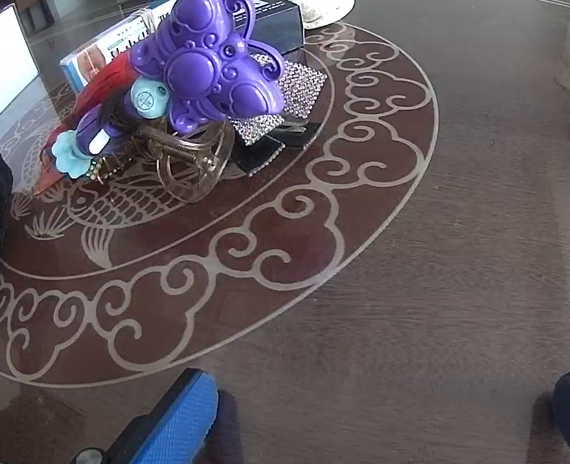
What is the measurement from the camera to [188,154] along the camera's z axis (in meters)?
0.157

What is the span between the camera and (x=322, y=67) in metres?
0.240

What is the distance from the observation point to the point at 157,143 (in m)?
0.158

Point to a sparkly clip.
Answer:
(292, 86)

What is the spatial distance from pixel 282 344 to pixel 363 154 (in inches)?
3.74

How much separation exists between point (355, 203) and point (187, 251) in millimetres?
71

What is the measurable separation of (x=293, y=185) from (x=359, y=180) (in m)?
0.028

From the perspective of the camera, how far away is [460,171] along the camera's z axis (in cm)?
16.0

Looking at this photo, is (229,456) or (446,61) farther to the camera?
(446,61)

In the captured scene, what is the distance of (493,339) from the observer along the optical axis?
0.362 ft

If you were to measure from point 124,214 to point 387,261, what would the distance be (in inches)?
4.96

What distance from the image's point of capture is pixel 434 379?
4.23 inches

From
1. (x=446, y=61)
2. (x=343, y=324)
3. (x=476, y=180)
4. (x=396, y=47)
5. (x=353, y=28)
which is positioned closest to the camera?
(x=343, y=324)

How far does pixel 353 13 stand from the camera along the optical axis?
0.304 metres

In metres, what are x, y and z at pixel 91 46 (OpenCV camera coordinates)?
(-0.159, -0.142, 0.262)

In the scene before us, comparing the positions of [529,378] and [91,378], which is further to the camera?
[91,378]

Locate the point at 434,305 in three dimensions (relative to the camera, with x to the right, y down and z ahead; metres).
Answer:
(0.049, 0.024, 0.123)

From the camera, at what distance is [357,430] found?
0.339 feet

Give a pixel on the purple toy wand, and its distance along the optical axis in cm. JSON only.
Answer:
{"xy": [208, 63], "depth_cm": 12.3}
